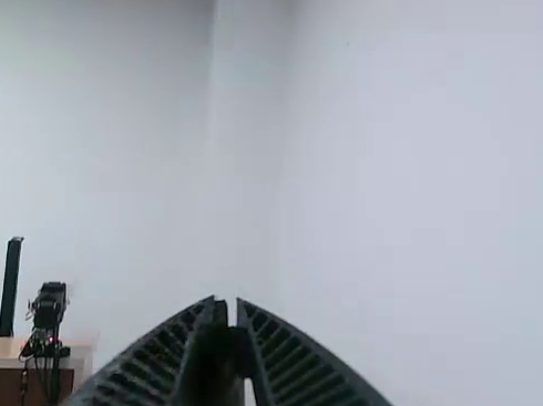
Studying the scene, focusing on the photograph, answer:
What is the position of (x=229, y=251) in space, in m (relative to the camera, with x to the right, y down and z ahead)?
(-0.123, 0.144, 1.482)

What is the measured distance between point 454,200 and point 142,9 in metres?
1.271

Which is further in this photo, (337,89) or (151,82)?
(151,82)

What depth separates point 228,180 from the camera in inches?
59.42

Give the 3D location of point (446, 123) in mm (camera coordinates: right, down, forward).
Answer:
(285, -130, 835)

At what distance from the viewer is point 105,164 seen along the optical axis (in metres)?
1.594

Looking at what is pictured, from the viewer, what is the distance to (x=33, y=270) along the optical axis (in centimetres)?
154.0

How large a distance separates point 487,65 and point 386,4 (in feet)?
1.130

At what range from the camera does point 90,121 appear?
160.1 cm

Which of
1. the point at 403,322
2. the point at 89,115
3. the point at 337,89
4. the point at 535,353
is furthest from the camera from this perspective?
the point at 89,115

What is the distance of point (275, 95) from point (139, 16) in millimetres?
547

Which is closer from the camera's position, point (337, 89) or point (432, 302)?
point (432, 302)

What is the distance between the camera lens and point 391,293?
90.7cm

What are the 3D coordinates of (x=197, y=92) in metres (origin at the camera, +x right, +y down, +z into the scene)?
(-0.239, -0.359, 1.642)

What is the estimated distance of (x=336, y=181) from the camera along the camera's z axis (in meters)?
1.129

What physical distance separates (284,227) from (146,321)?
573mm

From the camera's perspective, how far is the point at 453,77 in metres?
0.832

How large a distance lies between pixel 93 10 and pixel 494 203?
1412mm

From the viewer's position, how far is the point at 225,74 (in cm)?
153.7

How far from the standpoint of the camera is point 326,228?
1147 mm

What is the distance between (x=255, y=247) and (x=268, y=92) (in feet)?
1.508

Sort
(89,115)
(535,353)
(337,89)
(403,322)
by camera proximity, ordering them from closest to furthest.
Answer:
1. (535,353)
2. (403,322)
3. (337,89)
4. (89,115)
